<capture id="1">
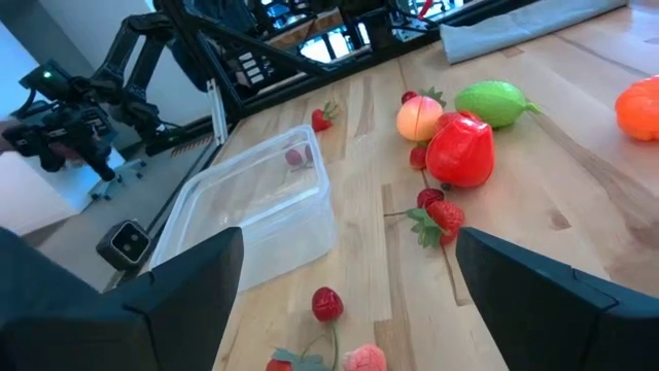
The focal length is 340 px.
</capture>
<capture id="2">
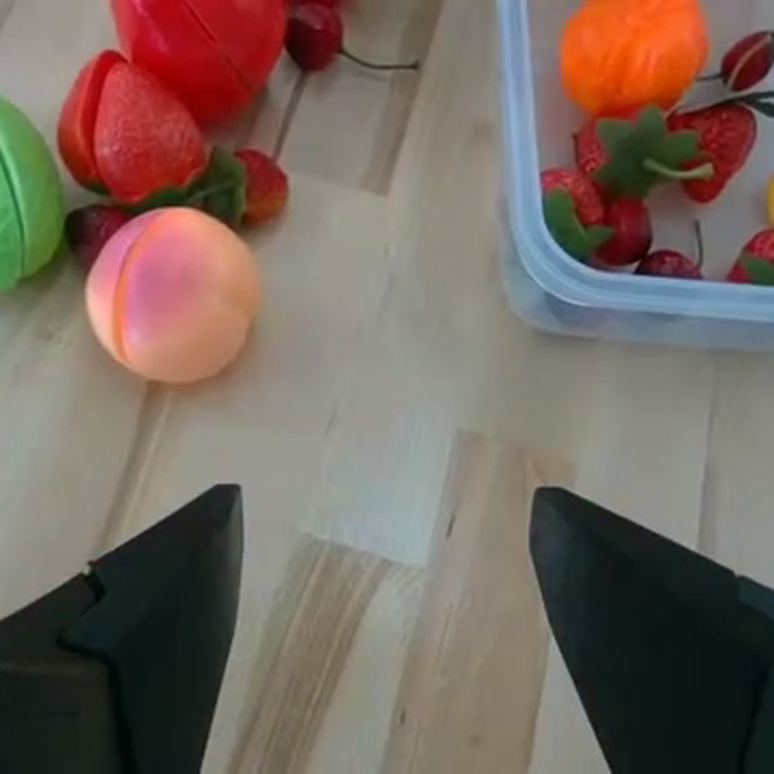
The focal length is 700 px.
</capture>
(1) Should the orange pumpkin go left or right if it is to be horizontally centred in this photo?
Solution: Left.
